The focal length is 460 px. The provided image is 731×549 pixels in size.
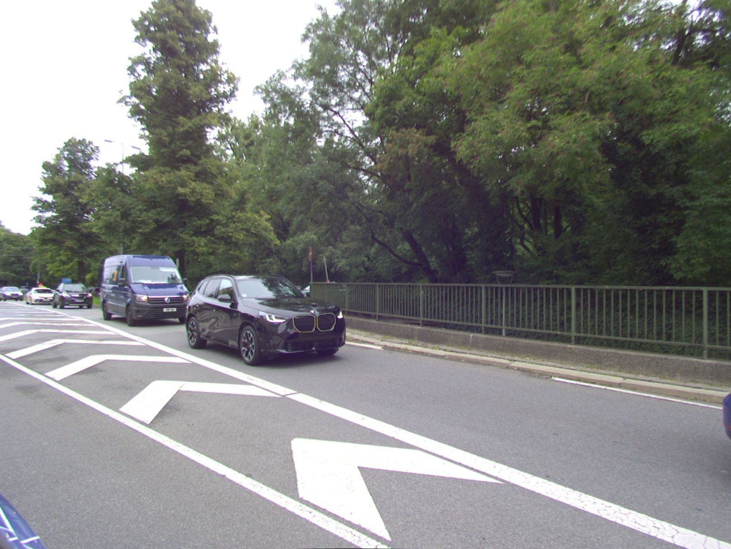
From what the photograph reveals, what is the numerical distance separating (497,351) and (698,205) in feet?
21.7

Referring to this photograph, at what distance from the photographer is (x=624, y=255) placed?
12669 millimetres

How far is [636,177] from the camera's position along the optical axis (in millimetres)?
11600

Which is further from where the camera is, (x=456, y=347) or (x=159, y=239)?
(x=159, y=239)

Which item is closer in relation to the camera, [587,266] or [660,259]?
[660,259]

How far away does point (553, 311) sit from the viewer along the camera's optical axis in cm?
1479

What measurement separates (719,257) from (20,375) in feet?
48.5

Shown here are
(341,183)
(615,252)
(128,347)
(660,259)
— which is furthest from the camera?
(341,183)

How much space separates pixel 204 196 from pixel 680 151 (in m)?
24.3

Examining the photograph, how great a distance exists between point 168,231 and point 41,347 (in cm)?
1906

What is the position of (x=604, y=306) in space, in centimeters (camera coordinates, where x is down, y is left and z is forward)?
(92, -712, 1376)

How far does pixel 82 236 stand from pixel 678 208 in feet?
164

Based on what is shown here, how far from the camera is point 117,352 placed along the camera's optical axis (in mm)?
9993

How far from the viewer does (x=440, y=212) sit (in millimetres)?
19731

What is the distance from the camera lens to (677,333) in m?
12.0

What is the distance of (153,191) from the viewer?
101 feet

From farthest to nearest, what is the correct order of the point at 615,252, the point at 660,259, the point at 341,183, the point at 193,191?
the point at 193,191, the point at 341,183, the point at 615,252, the point at 660,259

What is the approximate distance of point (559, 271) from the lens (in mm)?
15752

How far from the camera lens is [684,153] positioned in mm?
11905

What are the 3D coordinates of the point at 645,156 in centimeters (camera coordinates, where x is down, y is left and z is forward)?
(-275, -670, 1107)

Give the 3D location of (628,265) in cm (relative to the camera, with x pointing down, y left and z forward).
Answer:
(-26, -736, 1293)

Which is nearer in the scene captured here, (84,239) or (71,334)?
(71,334)

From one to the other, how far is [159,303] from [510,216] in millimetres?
12641
